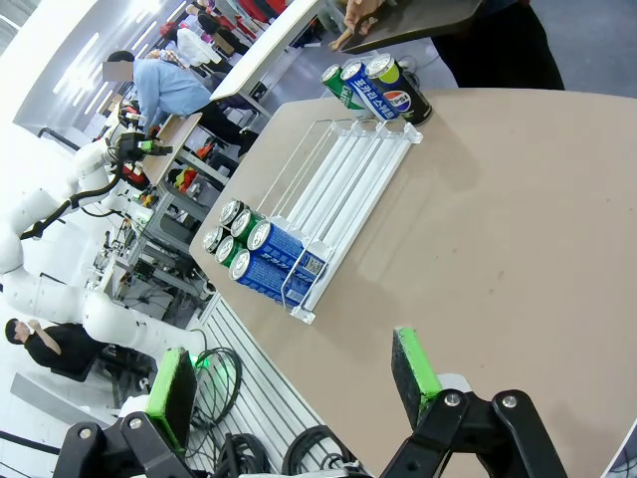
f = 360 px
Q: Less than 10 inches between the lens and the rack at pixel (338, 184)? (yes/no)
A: no
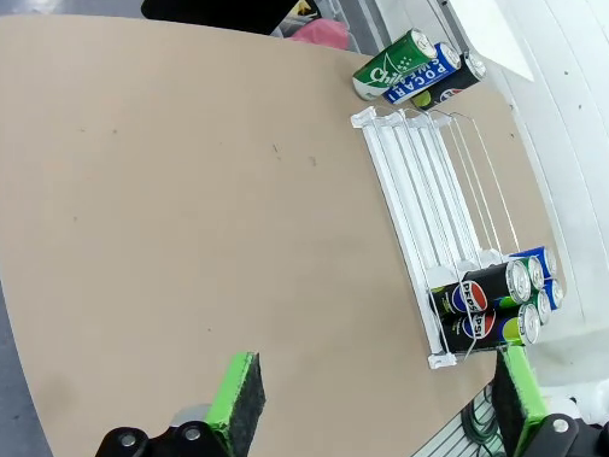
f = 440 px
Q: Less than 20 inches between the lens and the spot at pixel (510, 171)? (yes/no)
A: no
